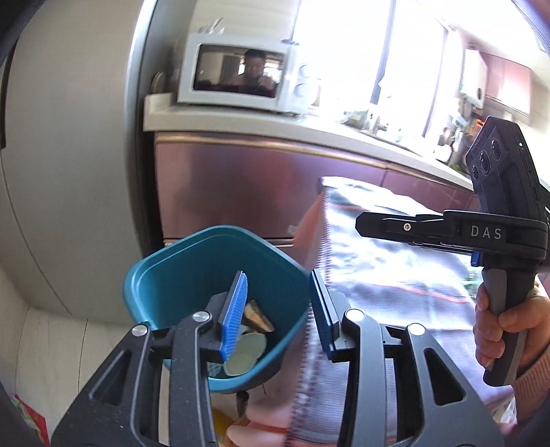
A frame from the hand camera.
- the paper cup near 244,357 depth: 27.3cm
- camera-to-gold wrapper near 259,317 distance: 31.9cm
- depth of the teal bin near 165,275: 25.7cm
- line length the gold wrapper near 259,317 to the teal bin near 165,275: 16.2cm
